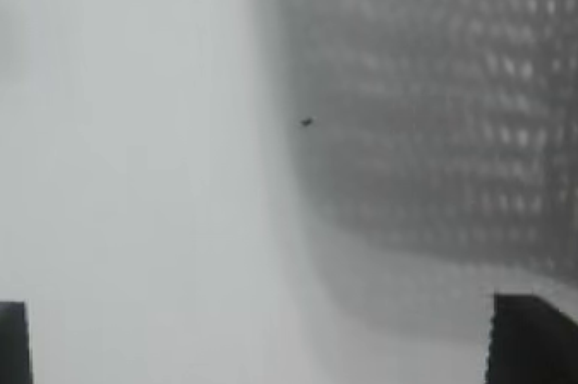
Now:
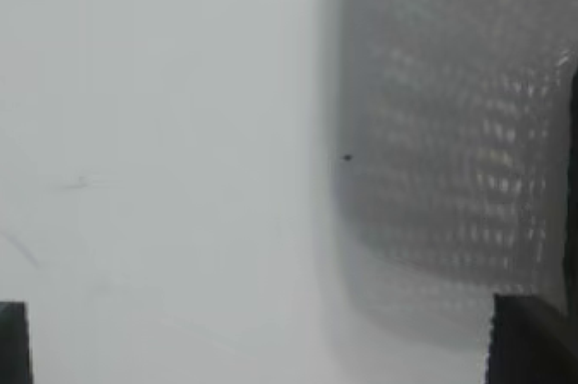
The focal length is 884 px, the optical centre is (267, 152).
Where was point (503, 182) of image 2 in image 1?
[521, 133]
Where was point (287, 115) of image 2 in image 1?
[220, 78]
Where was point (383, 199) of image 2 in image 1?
[360, 172]
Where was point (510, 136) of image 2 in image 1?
[526, 71]
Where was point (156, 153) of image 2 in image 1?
[57, 146]
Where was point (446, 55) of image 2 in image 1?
out of view
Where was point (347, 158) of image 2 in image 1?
[306, 123]
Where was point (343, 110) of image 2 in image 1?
[295, 62]
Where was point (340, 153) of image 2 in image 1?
[296, 117]
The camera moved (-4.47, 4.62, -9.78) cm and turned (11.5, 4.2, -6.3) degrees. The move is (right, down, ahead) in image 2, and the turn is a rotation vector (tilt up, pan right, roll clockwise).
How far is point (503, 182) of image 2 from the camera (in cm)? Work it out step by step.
In image 1: (521, 133)
Lens distortion: small
Corrected for the turn = (521, 133) rotated by (-11.5, -4.2, 6.3) degrees = (447, 335)
Disparity in y = 335 - 182 = 153 px
Pixels from centre = 335 - 152 = 183 px
Depth = (focal length * move down - pixels from centre * move ahead) / disparity = (884 * 4.62 - 183 * (-9.78)) / 153 = (4084.08 - (-1789.74)) / 153 = 5873.82 / 153 = 38.4 cm
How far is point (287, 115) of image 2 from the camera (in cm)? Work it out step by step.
In image 1: (220, 78)
Lens distortion: small
Corrected for the turn = (220, 78) rotated by (-11.5, -4.2, 6.3) degrees = (153, 248)
Disparity in x = 153 - 287 = -134 px
Pixels from centre = 153 - 267 = -114 px
Depth = (focal length * move right - pixels from centre * move ahead) / disparity = (884 * (-4.47) - (-114) * (-9.78)) / (-134) = (-3951.48 - 1114.92) / (-134) = -5066.4 / (-134) = 37.8 cm
